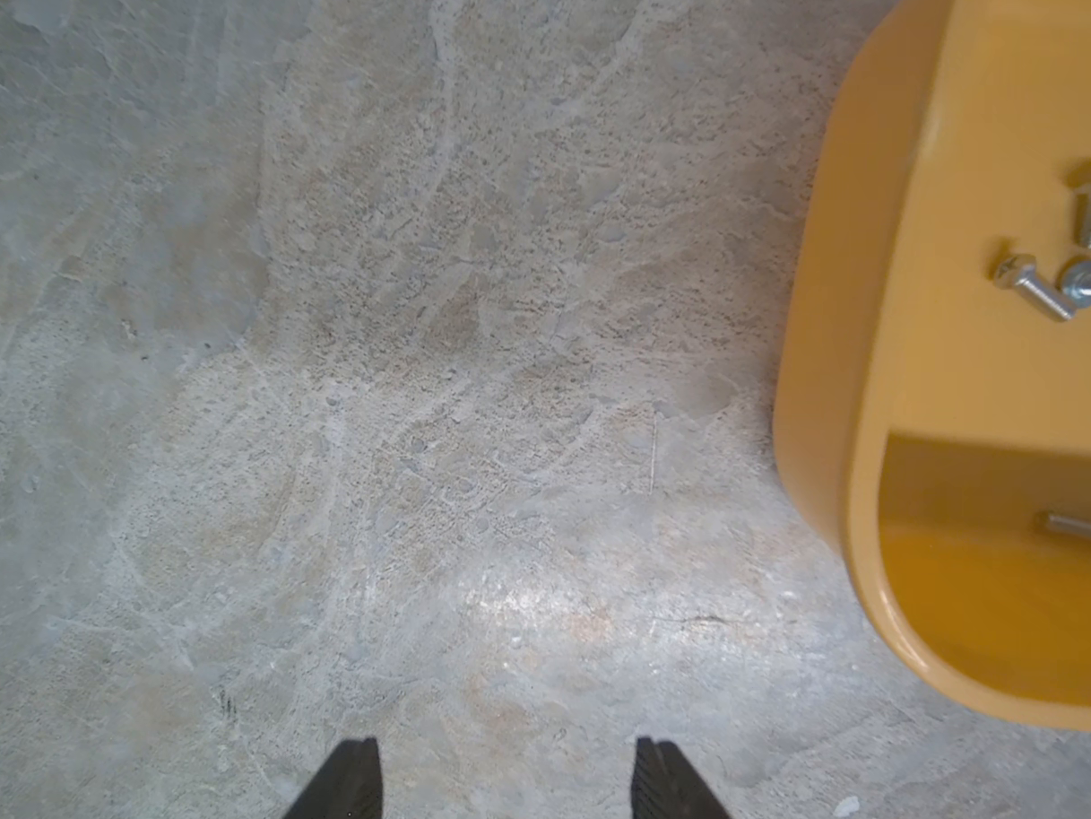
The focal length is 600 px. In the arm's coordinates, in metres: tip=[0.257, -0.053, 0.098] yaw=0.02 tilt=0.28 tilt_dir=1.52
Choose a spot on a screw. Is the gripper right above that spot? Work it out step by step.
Screw: at (1014, 275)
Spot straight below the gripper: (505, 538)
Error right in the image ≈ 0.133 m
Error up in the image ≈ 0.072 m
Image right, in the arm's axes = (cos(yaw), sin(yaw)) = (cos(0.02), sin(0.02)) = (1.000, 0.020)
Image up, in the arm's axes = (-sin(yaw), cos(yaw)) = (-0.020, 1.000)
Move = error right · image right + error up · image up = 0.133 · (1.000, 0.020) + 0.072 · (-0.020, 1.000) = (0.132, 0.075) m
New position = tip + move = (0.257, -0.053) + (0.132, 0.075) = (0.389, 0.022) m
Length of the move = √(0.132² + 0.075²) = 0.152 m
Lined up (within 0.02 m)? 0.152 ≥ 0.02, so no
